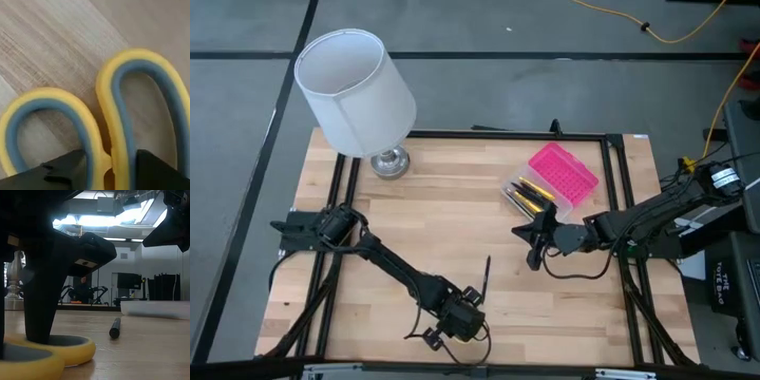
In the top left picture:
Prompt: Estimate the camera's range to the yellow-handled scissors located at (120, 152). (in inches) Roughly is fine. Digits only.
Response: 3

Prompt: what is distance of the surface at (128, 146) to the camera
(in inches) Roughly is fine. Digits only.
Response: 3

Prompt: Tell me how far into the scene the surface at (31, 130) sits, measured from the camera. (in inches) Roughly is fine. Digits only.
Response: 4

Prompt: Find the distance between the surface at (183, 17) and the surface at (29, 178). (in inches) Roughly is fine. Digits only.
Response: 3

